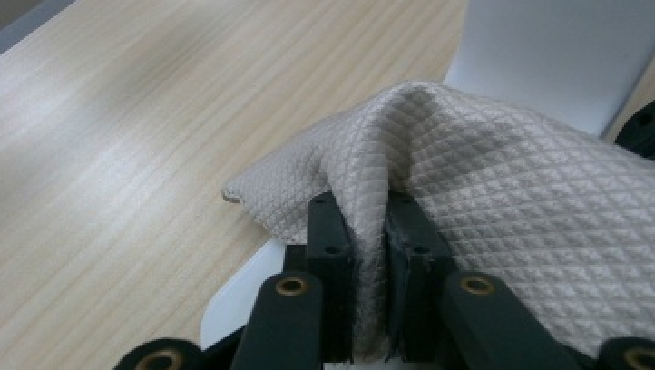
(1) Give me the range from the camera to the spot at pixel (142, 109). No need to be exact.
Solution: The camera is 22 centimetres from the spot at pixel (142, 109).
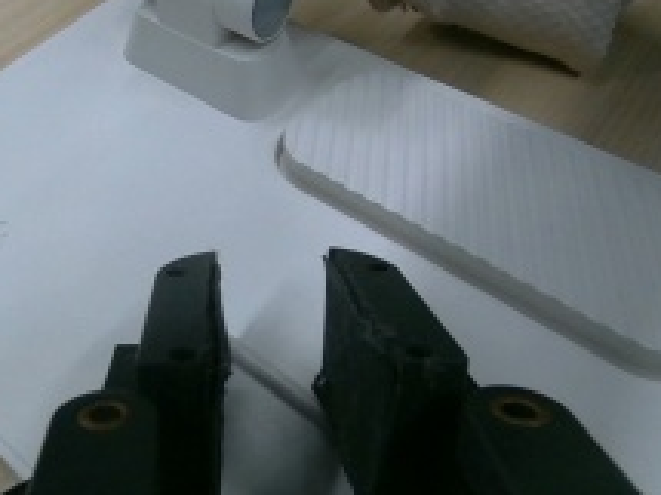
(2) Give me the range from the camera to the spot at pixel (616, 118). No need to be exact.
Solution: The camera is 19 centimetres from the spot at pixel (616, 118).
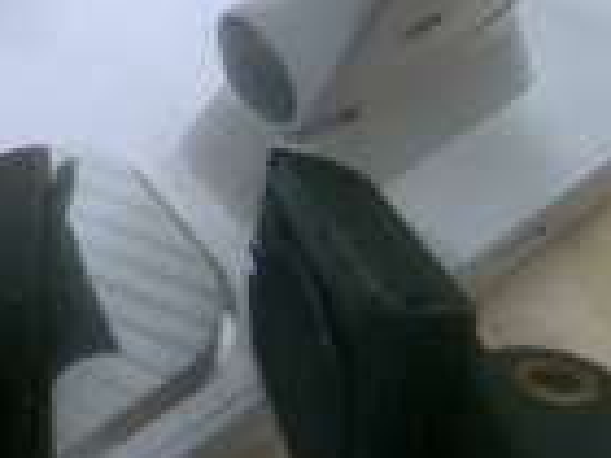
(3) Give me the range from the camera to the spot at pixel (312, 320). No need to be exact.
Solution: The camera is 8 centimetres from the spot at pixel (312, 320).
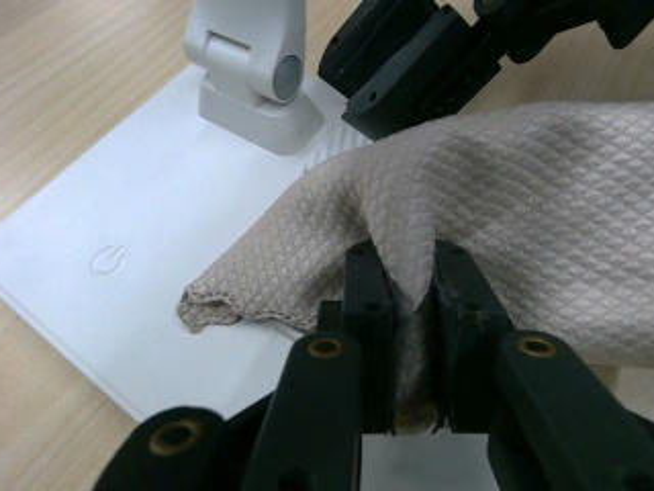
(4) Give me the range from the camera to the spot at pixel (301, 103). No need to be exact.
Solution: The camera is 14 centimetres from the spot at pixel (301, 103).
